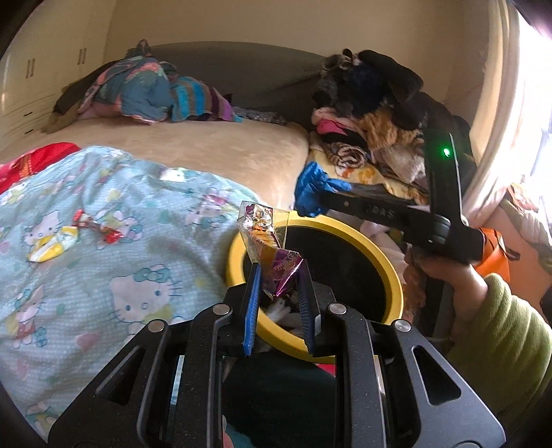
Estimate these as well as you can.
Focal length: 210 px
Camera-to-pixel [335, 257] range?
39.2 centimeters

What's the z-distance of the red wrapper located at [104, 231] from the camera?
25.1 centimeters

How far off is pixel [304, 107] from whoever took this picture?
137.0 centimeters

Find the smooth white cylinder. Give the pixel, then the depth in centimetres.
not visible

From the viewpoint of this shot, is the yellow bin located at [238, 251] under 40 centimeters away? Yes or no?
yes

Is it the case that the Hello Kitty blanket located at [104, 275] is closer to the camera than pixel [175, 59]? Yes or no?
yes

